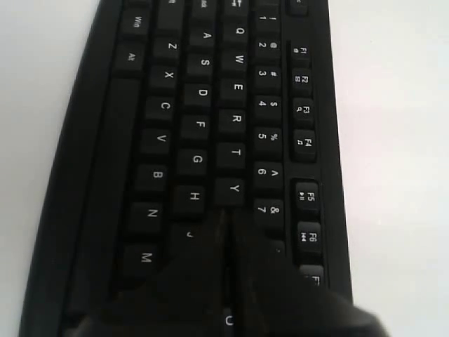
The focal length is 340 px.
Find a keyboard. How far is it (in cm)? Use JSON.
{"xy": [201, 109], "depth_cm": 18.2}
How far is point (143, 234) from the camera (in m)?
0.157
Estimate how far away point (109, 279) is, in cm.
14.8
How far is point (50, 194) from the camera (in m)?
0.166
